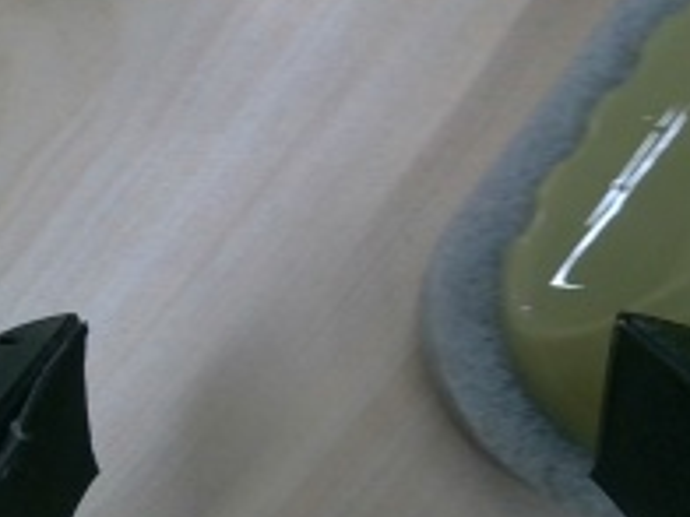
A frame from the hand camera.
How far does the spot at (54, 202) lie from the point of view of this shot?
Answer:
156 mm
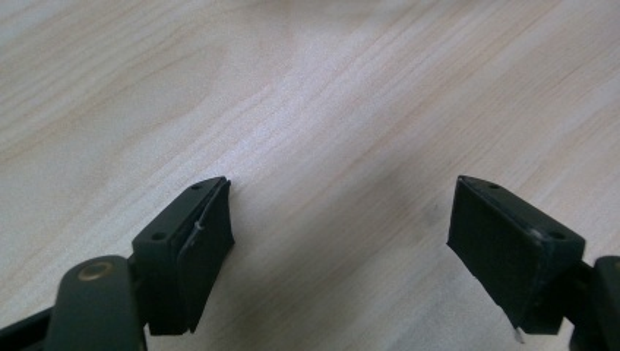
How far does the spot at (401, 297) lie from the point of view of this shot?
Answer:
109 mm
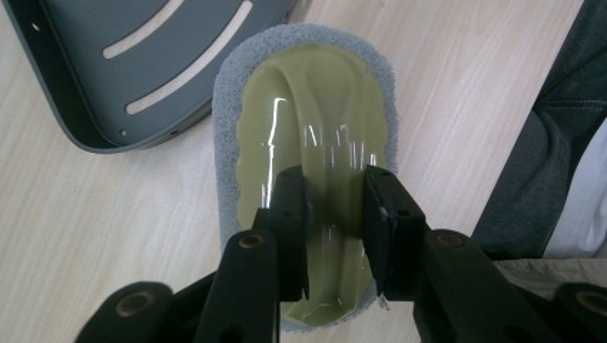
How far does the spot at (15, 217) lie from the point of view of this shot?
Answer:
220 mm
